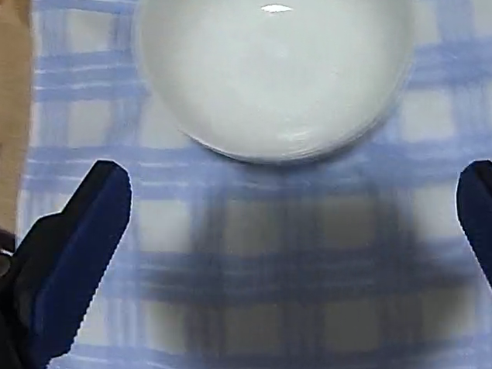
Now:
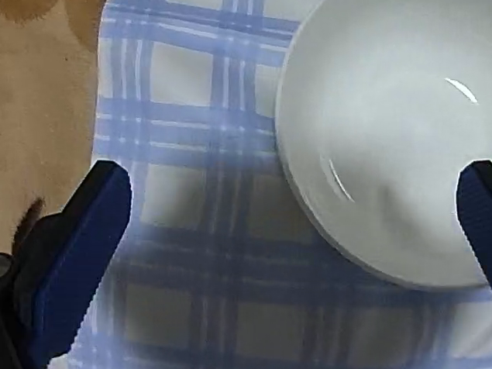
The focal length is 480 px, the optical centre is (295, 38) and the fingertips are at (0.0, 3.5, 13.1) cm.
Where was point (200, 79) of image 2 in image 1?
[104, 33]
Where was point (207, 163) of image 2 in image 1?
[110, 94]
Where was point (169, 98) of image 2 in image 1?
[83, 49]
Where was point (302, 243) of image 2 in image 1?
[184, 148]
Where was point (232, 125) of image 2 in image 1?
[125, 62]
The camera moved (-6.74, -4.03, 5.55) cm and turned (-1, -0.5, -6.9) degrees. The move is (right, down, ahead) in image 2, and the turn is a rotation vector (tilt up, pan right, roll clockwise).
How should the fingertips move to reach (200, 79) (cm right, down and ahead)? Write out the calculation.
Match in image 1: (104, 33)
Lens distortion: too large to triangulate
Depth ≈ 21.8 cm
Right of the camera = (x − centre x) × depth ÷ focal length = (200 − 295) × 21.8 ÷ 480 = -4.3 cm
Down from the camera = (y − centre y) × depth ÷ focal length = (79 − 38) × 21.8 ÷ 480 = 1.9 cm
Offset = (right, down, depth) − fingertips = (-4.3, 1.9, 21.8) − (0.0, 3.5, 13.1) = (-4.3, -1.6, 8.7) cm
If I closed now, would that point be between the fingertips? no
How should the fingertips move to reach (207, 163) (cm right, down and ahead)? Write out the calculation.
Match in image 1: (110, 94)
Lens distortion: large, but it has little effect on this depth
Without the rotation = (110, 94) rotated by (1, 0.5, 6.9) degrees = (110, 63)
Shift in y = 63 − 163 = -100 px
Pixels from centre = 63 − 38 = 25 px
Depth = (focal length × move down − pixels from centre × move ahead) ÷ shift = (480 × (-4.03) − 25 × 5.55) ÷ (-100) = (-1934.4 − 138.75) ÷ (-100) = -2073.15 ÷ (-100) = 20.7 cm
Right of the camera ≈ -3.9 cm
Down from the camera ≈ 5.6 cm
Offset = (right, down, depth) − fingertips = (-3.9, 5.6, 20.7) − (0.0, 3.5, 13.1) = (-3.9, 2.1, 7.6) cm
If I closed now, would that point be between the fingertips? no
